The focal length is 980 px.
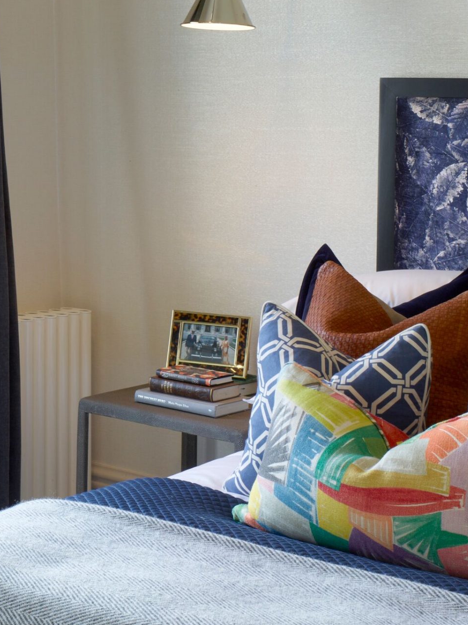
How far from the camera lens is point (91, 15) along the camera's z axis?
3149mm

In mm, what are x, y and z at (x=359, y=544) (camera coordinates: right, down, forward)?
(186, 340, 1459)

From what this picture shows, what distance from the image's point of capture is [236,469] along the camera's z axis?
6.24 feet

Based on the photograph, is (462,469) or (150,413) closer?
(462,469)

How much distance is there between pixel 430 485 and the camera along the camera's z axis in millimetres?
1393

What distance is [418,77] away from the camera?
2.52m

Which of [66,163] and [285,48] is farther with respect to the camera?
[66,163]

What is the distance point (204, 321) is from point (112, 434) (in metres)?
0.67

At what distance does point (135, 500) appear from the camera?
1.74 metres

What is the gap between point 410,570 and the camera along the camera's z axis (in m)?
1.42

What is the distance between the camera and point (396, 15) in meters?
2.54

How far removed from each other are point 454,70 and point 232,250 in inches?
33.8

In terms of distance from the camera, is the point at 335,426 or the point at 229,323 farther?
the point at 229,323

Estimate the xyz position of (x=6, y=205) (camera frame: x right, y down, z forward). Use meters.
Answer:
(-0.69, -0.32, 2.94)

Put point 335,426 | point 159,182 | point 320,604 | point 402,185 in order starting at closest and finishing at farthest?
1. point 320,604
2. point 335,426
3. point 402,185
4. point 159,182

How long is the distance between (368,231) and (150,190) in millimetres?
789

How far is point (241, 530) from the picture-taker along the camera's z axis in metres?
1.57

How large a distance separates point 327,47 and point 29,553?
1729 millimetres

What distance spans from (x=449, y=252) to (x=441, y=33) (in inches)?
22.2

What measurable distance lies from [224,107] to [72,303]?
896mm

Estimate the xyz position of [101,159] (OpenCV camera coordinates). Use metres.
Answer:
(-0.44, -0.50, 3.19)

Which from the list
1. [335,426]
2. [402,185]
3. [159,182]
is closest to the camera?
[335,426]

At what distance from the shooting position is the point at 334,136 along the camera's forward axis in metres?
2.70
